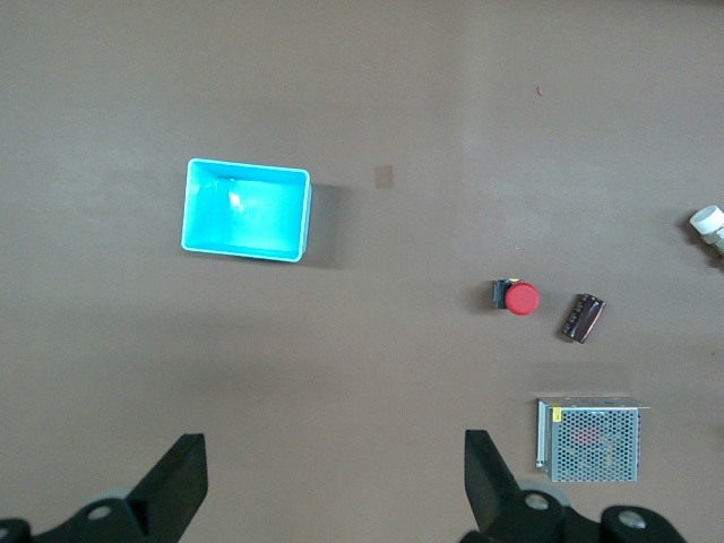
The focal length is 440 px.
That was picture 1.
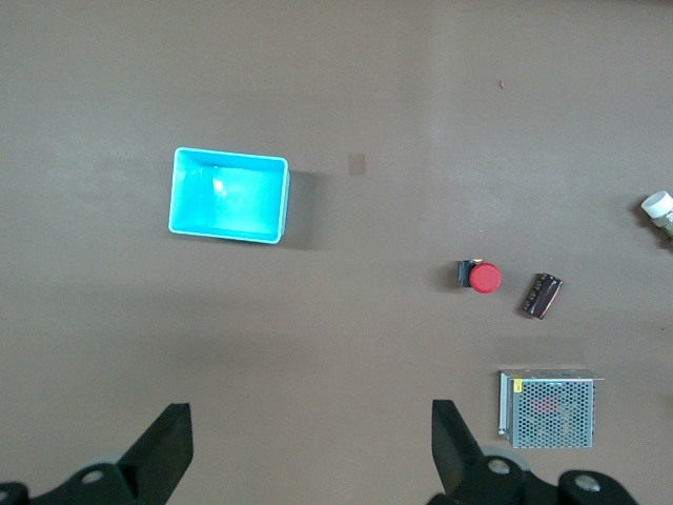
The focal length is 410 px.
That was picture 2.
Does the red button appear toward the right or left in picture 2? right
